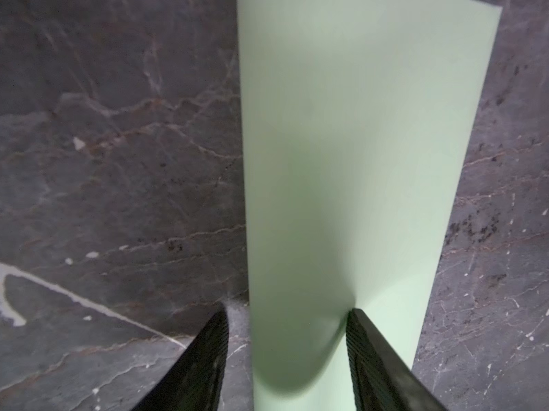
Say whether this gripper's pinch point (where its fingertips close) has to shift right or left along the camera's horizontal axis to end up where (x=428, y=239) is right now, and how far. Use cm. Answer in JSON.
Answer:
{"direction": "right", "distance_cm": 6.4}

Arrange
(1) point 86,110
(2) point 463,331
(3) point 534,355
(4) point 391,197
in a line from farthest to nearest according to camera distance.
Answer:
(3) point 534,355, (2) point 463,331, (4) point 391,197, (1) point 86,110

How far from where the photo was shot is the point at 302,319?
4.00 inches

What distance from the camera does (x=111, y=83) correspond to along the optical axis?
0.211 ft

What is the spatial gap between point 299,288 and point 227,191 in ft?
0.158

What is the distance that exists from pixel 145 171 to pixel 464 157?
11.9cm

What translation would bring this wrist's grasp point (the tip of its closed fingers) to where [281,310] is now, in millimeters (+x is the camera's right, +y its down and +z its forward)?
(-2, -5, 3)

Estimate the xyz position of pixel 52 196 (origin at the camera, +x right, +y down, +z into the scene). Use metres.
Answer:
(-0.066, -0.003, 0.072)

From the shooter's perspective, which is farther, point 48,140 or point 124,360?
point 124,360

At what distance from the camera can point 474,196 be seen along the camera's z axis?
0.317 ft

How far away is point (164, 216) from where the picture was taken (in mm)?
80

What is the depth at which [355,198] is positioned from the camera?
86 mm

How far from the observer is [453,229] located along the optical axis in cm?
10.1

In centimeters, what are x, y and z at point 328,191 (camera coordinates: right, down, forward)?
(2.0, -0.5, 8.3)

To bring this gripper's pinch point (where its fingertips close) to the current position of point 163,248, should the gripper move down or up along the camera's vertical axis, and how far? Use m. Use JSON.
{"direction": "up", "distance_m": 0.033}

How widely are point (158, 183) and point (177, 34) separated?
0.041 meters

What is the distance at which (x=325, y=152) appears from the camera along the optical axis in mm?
78

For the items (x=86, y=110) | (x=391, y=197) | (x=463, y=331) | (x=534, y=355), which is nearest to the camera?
(x=86, y=110)

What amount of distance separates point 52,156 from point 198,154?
0.040m

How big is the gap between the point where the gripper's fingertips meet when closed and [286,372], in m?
0.031

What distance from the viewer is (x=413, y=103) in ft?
0.253

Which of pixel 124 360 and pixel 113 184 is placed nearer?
pixel 113 184

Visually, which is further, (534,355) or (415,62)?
(534,355)

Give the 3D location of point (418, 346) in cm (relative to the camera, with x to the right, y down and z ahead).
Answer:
(8.0, 7.3, 12.7)

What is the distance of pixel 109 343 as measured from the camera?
9.4cm

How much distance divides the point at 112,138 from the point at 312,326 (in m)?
0.100
